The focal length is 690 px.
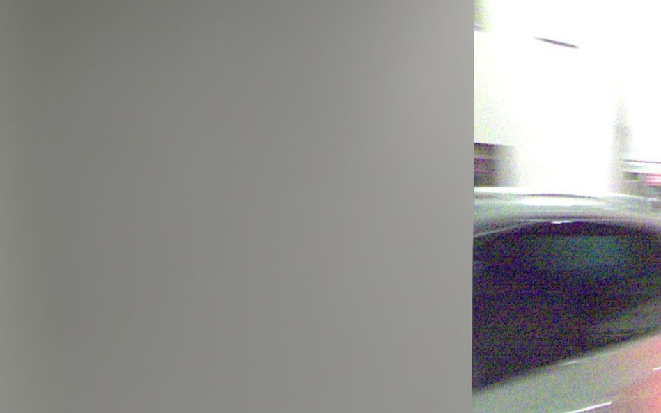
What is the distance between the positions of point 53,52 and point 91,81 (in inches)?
13.2

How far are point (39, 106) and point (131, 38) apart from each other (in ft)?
3.01

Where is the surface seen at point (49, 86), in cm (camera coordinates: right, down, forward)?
(-217, -91, 587)

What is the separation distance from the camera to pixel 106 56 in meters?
6.07

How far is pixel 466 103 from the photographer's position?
794cm

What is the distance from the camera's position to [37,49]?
19.2 ft

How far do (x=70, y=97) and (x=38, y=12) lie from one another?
0.66 metres

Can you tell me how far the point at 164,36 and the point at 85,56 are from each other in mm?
667

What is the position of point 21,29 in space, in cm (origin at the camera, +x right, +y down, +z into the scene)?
(-234, -132, 579)

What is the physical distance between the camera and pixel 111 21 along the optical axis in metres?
6.12

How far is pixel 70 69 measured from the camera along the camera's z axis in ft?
19.5

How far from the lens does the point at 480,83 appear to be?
26.4ft

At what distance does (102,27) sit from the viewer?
6060mm

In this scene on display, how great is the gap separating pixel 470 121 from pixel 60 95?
4278 mm

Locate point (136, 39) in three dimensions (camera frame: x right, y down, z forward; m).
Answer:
(-1.61, -1.36, 6.18)

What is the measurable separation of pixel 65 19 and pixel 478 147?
455 cm

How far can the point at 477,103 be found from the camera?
26.3ft

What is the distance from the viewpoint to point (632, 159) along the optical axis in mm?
9403
